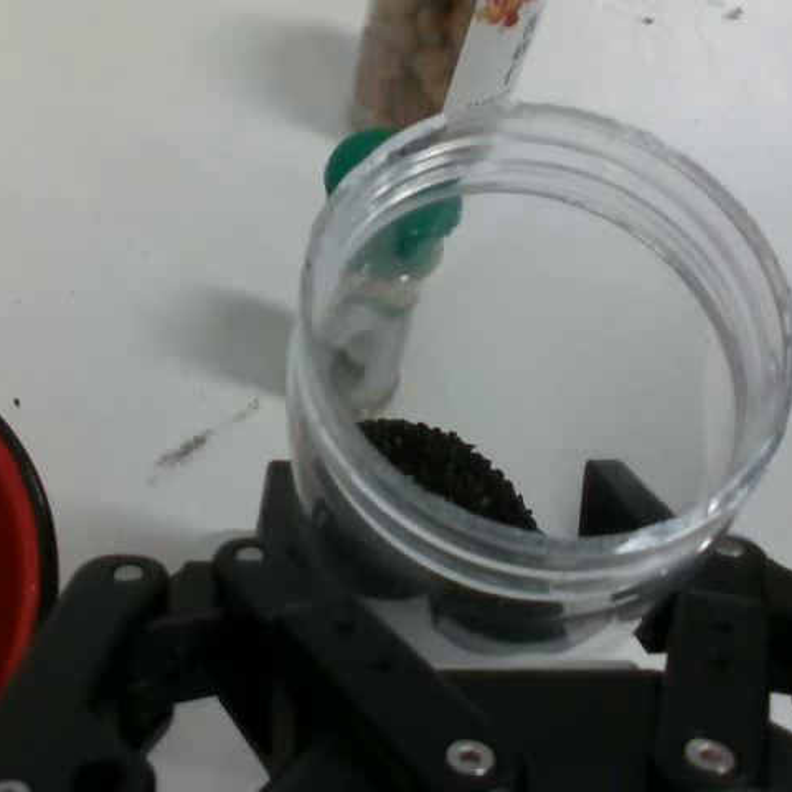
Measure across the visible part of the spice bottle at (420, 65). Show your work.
Real size ≈ 6.2 cm
Endpoints: (358, 65), (520, 65)
Size in pixels = 520 - 358 = 162 px
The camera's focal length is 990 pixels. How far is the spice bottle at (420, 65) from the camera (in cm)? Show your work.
Depth = focal length * real size / size in pixels = 990 * 6.2 / 162 = 37.9 cm
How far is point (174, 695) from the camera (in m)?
0.139
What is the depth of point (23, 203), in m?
0.375
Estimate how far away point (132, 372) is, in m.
0.342
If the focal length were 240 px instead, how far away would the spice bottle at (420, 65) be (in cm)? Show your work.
Depth = focal length * real size / size in pixels = 240 * 6.2 / 162 = 9.2 cm
